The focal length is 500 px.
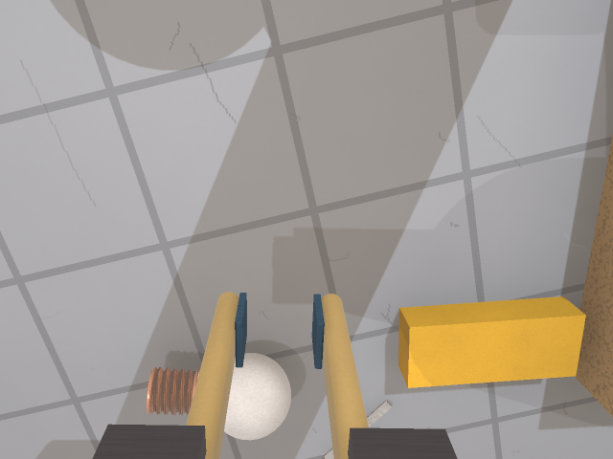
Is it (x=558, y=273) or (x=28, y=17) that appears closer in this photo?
(x=28, y=17)

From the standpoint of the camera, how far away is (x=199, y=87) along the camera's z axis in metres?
0.16

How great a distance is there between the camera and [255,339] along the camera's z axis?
0.19 m

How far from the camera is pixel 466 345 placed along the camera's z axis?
0.18 meters

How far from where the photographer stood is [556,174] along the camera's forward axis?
180mm

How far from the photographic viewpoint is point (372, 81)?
16.4 centimetres

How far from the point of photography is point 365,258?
0.18 m

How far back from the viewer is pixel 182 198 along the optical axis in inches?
6.79

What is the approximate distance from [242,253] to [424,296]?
72 mm

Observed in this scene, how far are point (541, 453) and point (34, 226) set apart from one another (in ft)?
0.75

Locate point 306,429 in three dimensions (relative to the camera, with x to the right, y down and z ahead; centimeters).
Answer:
(0.0, 8.5, 21.0)

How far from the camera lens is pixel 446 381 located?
0.619 feet

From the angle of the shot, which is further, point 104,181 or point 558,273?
point 558,273

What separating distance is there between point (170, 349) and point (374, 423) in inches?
3.59

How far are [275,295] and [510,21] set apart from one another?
122mm

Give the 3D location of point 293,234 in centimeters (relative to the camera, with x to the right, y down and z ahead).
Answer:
(-0.5, 0.2, 18.0)
